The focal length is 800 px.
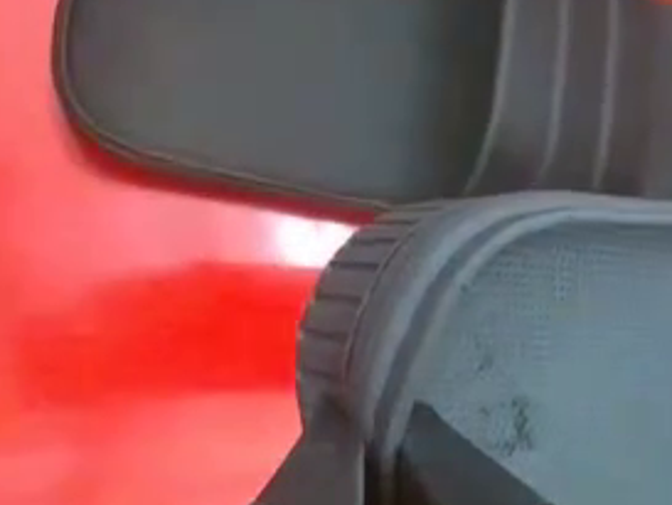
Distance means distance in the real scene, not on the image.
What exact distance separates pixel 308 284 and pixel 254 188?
46mm

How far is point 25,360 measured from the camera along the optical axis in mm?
280

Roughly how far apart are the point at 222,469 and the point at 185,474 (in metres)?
0.014

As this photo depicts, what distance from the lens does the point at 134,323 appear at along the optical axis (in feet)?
0.957

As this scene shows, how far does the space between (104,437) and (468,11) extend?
7.85 inches

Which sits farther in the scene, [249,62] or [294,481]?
[249,62]

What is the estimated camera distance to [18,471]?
27.6 cm

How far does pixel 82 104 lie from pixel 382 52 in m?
0.106

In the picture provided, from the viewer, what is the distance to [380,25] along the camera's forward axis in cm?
28.6

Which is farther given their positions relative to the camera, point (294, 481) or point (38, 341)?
point (38, 341)

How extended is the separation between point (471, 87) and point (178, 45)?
0.101m

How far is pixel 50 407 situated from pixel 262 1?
0.537 feet

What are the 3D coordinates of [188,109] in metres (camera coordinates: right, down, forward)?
(-0.052, -0.049, 0.277)

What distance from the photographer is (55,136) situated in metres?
0.287

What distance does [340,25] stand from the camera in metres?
0.286

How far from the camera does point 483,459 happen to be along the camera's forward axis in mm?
85

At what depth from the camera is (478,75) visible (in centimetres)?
27.4

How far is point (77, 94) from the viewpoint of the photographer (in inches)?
10.64

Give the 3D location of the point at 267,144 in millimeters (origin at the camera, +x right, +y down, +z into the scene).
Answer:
(-25, -38, 283)

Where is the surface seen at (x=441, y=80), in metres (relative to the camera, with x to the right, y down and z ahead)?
(0.036, -0.059, 0.281)
